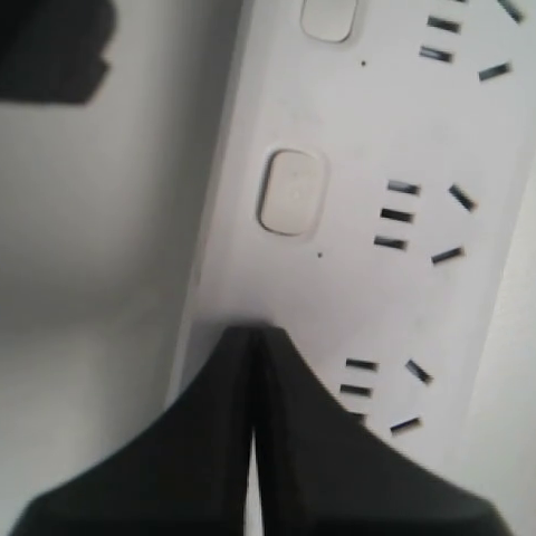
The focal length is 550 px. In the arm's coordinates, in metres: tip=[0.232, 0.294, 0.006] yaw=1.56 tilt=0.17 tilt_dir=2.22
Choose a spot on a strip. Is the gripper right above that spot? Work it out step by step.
Strip: at (371, 134)
Spot straight below the gripper: (241, 356)
Offset right in the image ≈ 0.024 m
Offset up in the image ≈ 0.054 m
Image right, in the arm's axes = (cos(yaw), sin(yaw)) = (cos(1.56), sin(1.56)) = (0.011, 1.000)
Image up, in the arm's axes = (-sin(yaw), cos(yaw)) = (-1.000, 0.011)
Move = offset right × image right + offset up × image up = 0.024 × (0.011, 1.000) + 0.054 × (-1.000, 0.011) = (-0.054, 0.025) m
Goal = tip + move = (0.232, 0.294) + (-0.054, 0.025) = (0.178, 0.319) m
Distance to move = √((-0.054)² + 0.025²) = 0.060 m
Lined up (within 0.02 m)? 0.060 ≥ 0.02, so no
